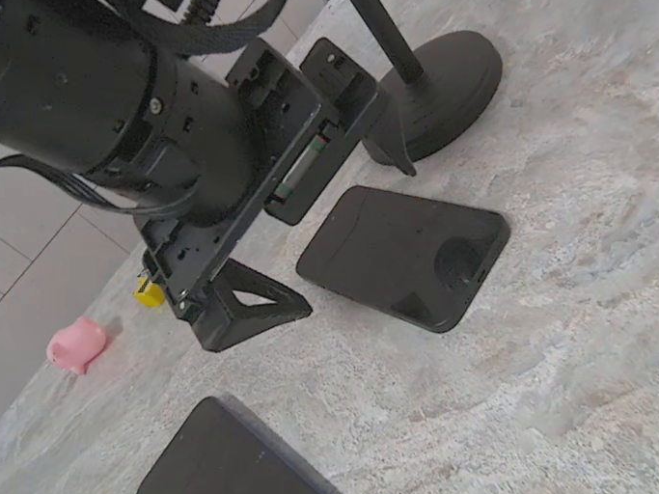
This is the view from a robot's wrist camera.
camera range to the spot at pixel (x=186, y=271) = 30.9 centimetres
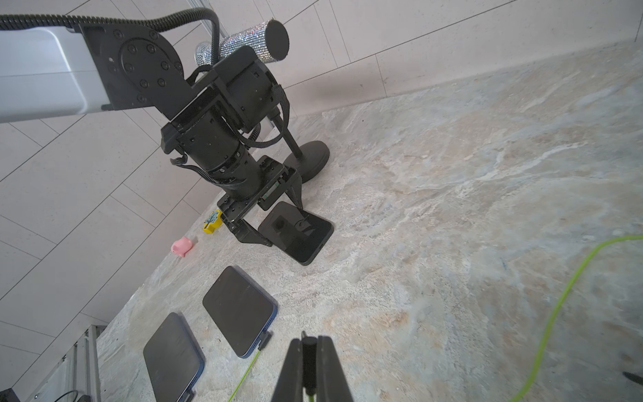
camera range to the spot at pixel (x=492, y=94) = 36.2 centimetres
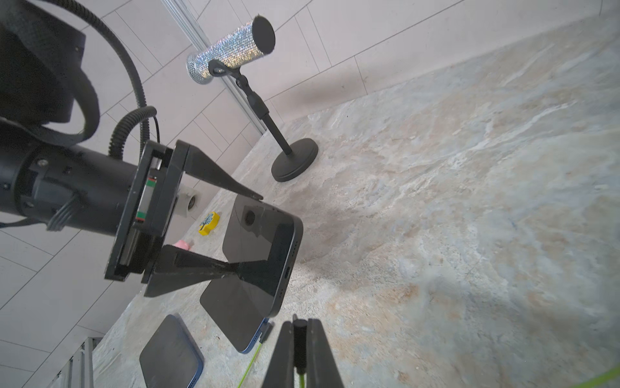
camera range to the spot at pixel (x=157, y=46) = 58.0 centimetres
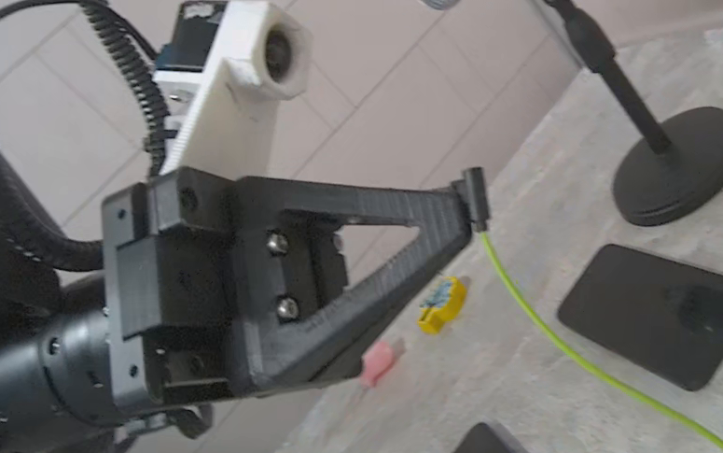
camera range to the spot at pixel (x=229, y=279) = 24.7 centimetres
